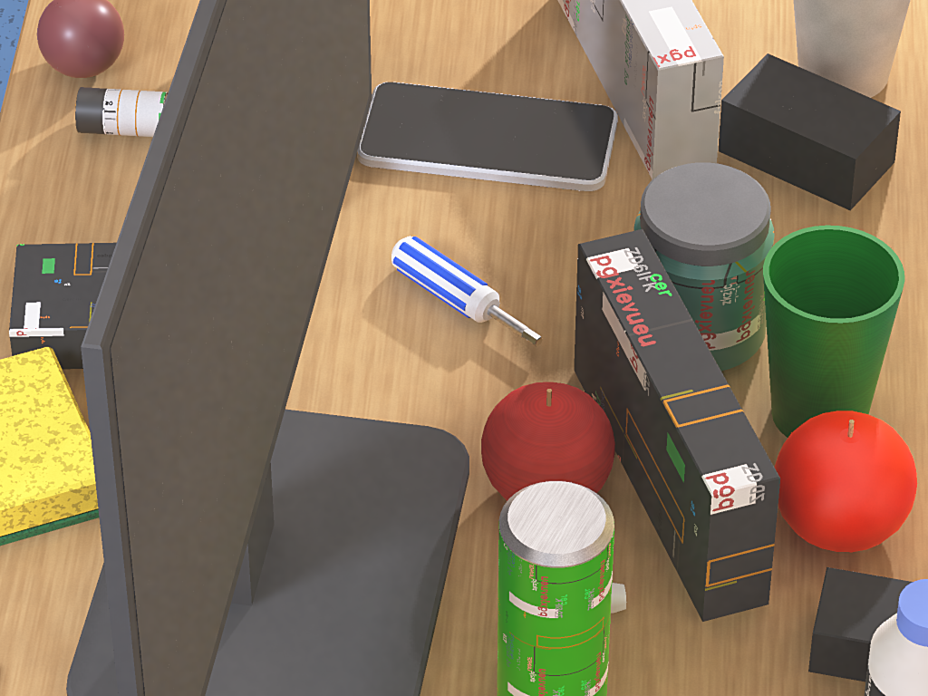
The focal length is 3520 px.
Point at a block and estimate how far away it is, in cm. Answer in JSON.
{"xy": [808, 131], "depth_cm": 194.6}
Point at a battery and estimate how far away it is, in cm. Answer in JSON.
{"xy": [118, 111], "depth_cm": 198.4}
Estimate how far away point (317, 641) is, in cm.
172.2
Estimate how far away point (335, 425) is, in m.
1.826
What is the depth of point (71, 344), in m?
1.855
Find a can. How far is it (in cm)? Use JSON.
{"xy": [555, 592], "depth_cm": 160.9}
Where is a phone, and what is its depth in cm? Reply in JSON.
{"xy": [488, 136], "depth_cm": 198.9}
